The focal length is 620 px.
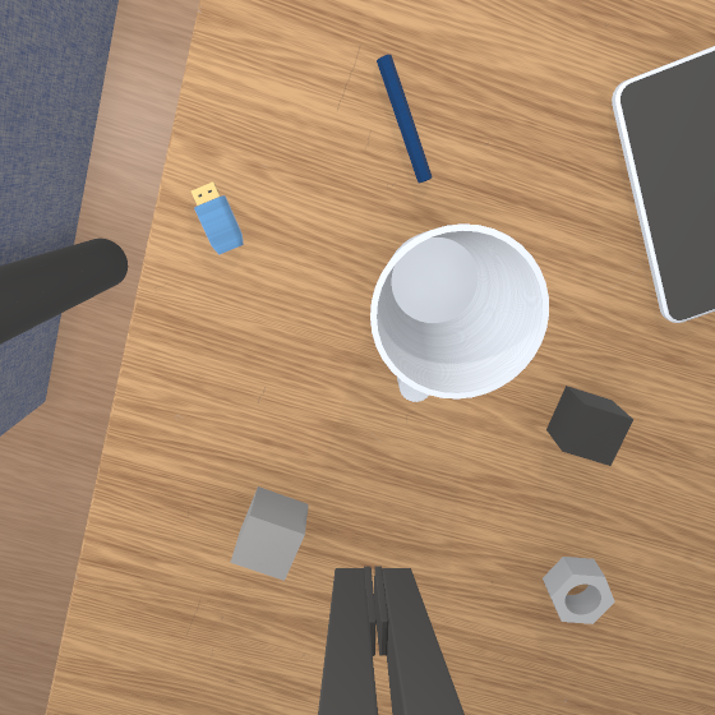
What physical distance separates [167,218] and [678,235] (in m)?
0.300

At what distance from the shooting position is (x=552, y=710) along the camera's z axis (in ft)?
1.567

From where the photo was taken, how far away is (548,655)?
18.19 inches

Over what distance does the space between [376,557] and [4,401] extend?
0.845 metres

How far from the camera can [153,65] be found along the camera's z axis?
1.036m

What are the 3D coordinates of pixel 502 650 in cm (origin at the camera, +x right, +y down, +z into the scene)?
(10.7, 21.7, 46.0)

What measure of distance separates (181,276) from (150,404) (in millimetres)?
87

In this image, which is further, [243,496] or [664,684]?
[664,684]

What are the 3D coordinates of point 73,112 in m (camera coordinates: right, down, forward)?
(-0.442, -0.381, 0.967)

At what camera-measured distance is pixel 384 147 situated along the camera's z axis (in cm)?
35.5

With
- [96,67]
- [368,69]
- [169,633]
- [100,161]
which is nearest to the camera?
[368,69]

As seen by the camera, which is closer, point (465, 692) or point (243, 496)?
point (243, 496)

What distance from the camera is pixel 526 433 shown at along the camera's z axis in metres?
0.409

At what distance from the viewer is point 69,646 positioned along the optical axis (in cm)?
45.5

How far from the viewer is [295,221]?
1.203ft

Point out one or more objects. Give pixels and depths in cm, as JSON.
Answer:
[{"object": "phone", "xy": [674, 178], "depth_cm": 35.4}, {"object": "cup", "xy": [460, 310], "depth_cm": 38.0}, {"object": "nut", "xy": [584, 600], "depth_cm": 43.8}, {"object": "cube", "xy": [271, 534], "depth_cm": 38.7}, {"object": "plug", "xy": [217, 218], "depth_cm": 35.6}]

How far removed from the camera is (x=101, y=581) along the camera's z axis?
43.8 centimetres

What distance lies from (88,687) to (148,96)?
91.6cm
